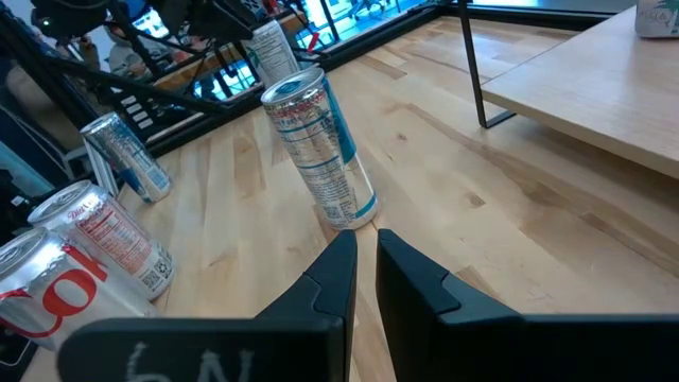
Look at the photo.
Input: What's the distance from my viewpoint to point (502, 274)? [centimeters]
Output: 21.3
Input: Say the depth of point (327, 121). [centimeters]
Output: 25.8
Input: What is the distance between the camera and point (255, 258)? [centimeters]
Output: 31.8
